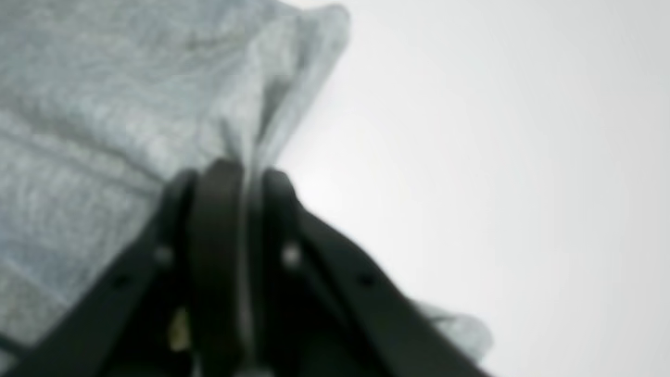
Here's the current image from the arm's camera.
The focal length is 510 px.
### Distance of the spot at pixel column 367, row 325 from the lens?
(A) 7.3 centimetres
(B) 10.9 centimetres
A

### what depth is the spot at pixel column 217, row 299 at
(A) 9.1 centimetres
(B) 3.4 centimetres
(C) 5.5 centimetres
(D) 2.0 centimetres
A

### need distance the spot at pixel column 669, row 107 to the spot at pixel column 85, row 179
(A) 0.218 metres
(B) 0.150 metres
A

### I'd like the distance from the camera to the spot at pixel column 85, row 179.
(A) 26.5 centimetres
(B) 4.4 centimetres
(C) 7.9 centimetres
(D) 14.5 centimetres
D

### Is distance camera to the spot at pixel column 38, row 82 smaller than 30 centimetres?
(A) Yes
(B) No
A

